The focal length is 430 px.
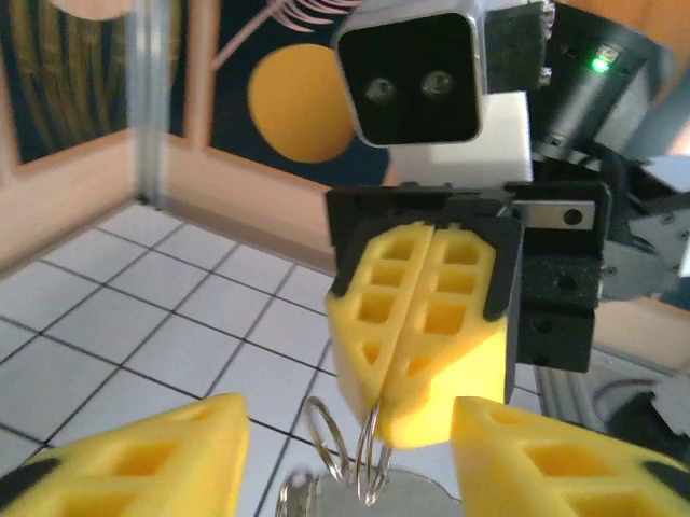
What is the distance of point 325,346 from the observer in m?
0.567

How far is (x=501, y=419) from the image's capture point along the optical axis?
0.260 feet

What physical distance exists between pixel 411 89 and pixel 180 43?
65.5cm

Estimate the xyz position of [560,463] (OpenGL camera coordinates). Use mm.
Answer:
(37, -35, -73)

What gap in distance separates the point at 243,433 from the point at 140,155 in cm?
76.1

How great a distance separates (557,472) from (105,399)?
46.4 cm

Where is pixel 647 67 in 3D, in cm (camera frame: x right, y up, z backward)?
(13.4, 8.5, -18.6)

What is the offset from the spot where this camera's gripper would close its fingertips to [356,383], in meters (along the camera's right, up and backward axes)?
(0.002, 0.003, -0.014)

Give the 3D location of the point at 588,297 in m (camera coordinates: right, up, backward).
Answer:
(0.085, -0.013, -0.147)

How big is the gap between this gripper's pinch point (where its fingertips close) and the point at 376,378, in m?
0.012

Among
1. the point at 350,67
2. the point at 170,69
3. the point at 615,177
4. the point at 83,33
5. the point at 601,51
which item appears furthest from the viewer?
the point at 170,69

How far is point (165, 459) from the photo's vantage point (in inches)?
2.76

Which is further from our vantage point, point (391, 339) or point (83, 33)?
point (83, 33)

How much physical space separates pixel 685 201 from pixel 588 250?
0.118m

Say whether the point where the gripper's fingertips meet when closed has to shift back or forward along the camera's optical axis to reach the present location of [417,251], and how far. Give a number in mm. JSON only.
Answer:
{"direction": "forward", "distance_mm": 35}

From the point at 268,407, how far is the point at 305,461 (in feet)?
0.238

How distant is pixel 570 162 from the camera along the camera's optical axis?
204 millimetres

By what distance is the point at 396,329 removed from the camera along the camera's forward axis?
0.363 ft

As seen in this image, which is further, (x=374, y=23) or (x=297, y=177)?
(x=297, y=177)

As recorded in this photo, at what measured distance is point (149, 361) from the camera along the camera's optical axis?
479 millimetres

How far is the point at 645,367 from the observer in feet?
2.312

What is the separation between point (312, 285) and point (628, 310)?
512 millimetres

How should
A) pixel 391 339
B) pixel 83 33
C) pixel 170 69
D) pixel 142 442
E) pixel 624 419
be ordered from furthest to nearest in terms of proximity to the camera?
pixel 170 69
pixel 83 33
pixel 624 419
pixel 391 339
pixel 142 442

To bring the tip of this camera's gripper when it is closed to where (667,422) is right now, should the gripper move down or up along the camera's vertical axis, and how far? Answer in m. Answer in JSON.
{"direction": "down", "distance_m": 0.114}

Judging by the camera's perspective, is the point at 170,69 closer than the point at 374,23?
No

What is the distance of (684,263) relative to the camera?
228 mm

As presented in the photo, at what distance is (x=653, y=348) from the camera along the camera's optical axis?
2.318 ft
